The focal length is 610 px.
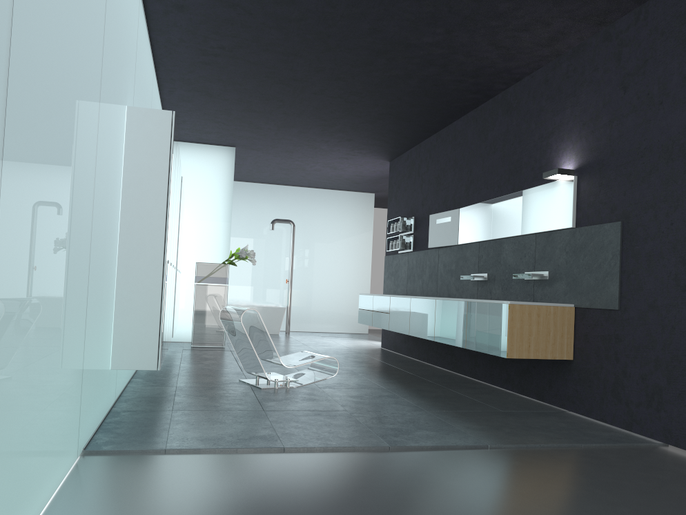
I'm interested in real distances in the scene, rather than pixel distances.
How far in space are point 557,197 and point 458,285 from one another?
263cm

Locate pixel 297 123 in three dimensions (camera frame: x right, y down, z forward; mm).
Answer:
(-744, -2174, 9965)

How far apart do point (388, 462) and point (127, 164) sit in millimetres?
3210

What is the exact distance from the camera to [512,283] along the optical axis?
7.38 meters

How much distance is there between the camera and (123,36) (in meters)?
4.79

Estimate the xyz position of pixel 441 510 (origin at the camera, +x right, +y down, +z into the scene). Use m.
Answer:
(0.51, 1.32, 3.18)

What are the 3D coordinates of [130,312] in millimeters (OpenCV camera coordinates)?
(-1778, 460, 5118)

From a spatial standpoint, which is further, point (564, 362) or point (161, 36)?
point (161, 36)

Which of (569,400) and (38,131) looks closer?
(38,131)

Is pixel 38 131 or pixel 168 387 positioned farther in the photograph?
pixel 168 387

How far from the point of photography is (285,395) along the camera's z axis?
6.25m

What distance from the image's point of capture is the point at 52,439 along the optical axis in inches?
119

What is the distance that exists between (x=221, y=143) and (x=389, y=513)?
953 centimetres

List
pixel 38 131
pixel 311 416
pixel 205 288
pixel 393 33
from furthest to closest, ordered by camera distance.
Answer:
1. pixel 205 288
2. pixel 393 33
3. pixel 311 416
4. pixel 38 131

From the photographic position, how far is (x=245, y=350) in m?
6.77

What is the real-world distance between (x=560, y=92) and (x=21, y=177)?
5866mm

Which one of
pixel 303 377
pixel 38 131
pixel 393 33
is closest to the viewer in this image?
pixel 38 131

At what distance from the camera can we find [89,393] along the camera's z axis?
13.3 feet

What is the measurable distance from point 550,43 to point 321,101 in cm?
339

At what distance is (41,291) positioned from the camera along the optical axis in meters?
2.63

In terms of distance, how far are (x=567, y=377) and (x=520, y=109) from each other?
3.30 meters

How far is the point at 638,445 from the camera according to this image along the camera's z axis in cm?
488

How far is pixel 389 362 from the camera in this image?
9844mm
